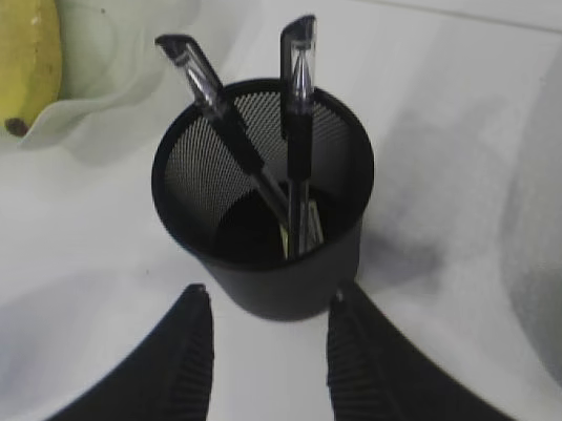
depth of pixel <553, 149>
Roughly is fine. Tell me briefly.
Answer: 11 inches from the camera.
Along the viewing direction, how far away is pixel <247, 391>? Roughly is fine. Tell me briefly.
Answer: Maybe 10 inches.
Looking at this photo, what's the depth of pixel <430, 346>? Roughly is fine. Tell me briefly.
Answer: That's 10 inches.
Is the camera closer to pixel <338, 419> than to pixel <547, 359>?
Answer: Yes.
